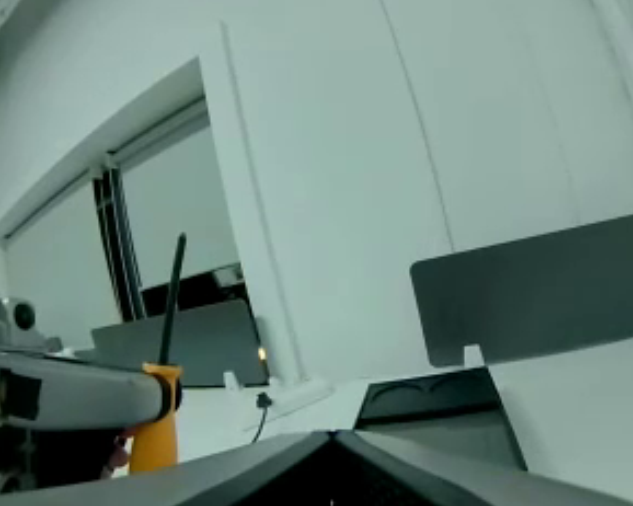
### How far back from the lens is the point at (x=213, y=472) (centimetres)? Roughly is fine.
Close to 7 centimetres.

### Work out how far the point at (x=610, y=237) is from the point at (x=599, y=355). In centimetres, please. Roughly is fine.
Around 23 centimetres.

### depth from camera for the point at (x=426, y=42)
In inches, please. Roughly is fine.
The point at (x=426, y=42) sits about 29 inches away.

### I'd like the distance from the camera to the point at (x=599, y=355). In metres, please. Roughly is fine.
Around 0.50 metres.

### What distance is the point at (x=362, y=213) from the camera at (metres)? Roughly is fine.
Looks like 0.81 metres.

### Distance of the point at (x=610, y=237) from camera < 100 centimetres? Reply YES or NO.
YES.

